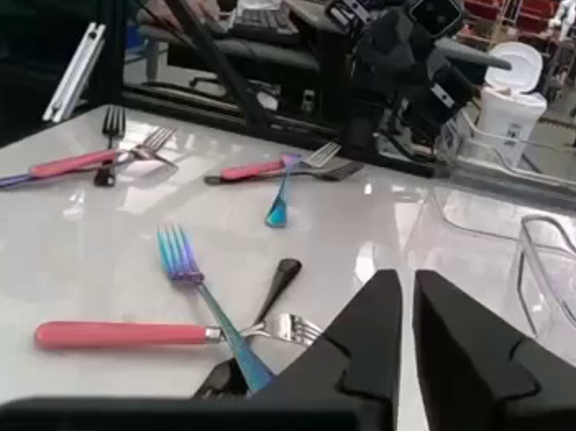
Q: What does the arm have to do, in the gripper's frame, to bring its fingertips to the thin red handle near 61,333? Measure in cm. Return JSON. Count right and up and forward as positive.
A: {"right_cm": -18.5, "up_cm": -12.5, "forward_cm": 16.7}
